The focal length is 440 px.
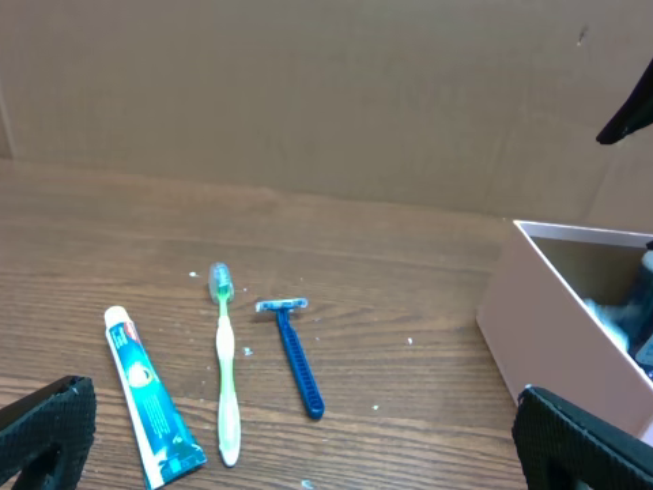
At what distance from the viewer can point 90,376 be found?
298 mm

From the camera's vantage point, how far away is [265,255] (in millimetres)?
466

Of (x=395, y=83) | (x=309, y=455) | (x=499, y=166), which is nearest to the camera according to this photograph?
(x=309, y=455)

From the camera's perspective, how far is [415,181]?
2.023 feet

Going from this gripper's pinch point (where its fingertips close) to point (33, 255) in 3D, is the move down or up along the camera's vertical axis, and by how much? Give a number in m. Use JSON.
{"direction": "up", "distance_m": 0.024}

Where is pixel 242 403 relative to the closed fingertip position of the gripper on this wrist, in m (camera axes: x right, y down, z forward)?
(-0.051, 0.074, 0.202)

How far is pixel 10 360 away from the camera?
0.30 m

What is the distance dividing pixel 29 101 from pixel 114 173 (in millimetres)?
140

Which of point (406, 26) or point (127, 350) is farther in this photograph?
point (406, 26)

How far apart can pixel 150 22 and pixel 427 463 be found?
53.9 cm

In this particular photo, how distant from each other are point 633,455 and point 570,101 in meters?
0.60

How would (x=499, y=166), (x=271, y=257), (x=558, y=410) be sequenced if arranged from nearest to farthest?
(x=558, y=410) < (x=271, y=257) < (x=499, y=166)

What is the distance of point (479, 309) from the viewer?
1.344ft

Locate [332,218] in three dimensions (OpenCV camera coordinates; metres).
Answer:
(0.007, -0.034, 0.562)

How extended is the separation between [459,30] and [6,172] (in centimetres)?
60.2

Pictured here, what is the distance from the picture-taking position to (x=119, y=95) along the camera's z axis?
55.7cm

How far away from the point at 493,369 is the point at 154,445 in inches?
10.18

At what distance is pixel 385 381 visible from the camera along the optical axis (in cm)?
33.3

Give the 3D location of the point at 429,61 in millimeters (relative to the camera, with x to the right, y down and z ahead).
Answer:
(123, -220, 538)

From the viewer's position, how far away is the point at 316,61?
21.12 inches

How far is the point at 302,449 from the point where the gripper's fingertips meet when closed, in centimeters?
20.1

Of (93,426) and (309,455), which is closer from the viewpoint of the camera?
(93,426)

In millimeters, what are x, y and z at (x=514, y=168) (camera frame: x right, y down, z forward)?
(253, -104, 608)

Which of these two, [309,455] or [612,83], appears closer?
[309,455]

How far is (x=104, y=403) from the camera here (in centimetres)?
28.0

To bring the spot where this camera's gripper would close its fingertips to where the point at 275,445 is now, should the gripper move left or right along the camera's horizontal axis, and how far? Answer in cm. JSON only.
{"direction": "left", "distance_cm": 2.6}

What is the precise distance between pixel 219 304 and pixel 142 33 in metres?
0.36
